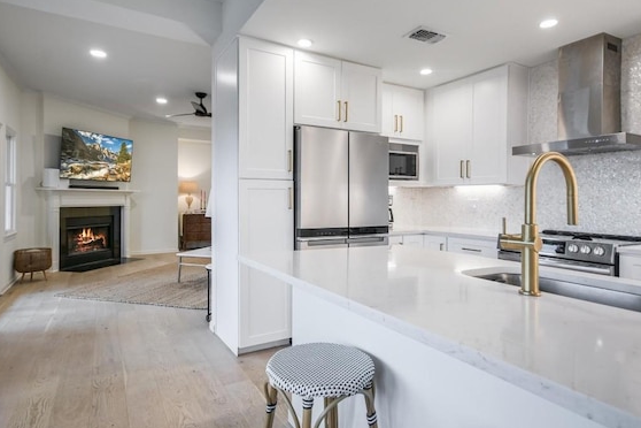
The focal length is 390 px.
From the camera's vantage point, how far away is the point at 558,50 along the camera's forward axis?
120 inches

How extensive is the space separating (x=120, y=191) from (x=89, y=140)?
3.34ft

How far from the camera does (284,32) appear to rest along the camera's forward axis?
277 cm

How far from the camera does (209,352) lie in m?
2.94

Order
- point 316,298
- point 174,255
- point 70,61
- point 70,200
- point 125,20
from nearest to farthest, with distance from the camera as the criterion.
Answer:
1. point 316,298
2. point 125,20
3. point 70,61
4. point 70,200
5. point 174,255

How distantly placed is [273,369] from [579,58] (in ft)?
10.4

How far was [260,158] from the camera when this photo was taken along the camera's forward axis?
2937 millimetres

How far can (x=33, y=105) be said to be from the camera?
5543mm

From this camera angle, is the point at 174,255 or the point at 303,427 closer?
the point at 303,427

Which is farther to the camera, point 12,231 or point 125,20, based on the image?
point 12,231

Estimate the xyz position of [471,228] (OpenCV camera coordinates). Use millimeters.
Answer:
(1560, 145, 4005)

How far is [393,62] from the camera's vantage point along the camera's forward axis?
3.37 metres

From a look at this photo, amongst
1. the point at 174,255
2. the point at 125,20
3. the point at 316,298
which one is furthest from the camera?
the point at 174,255

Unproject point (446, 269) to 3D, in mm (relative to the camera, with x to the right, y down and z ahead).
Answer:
(449, 198, 1389)

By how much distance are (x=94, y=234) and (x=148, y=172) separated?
4.84 feet

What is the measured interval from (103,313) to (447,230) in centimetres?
352

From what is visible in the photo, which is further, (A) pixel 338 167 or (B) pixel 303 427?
(A) pixel 338 167

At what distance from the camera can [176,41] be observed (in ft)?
12.2

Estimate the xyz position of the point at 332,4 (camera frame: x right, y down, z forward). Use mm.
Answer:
(75, -1297, 2352)

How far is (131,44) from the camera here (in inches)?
148

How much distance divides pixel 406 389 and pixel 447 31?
8.15 ft

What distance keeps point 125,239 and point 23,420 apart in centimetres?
538

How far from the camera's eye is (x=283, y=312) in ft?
10.1
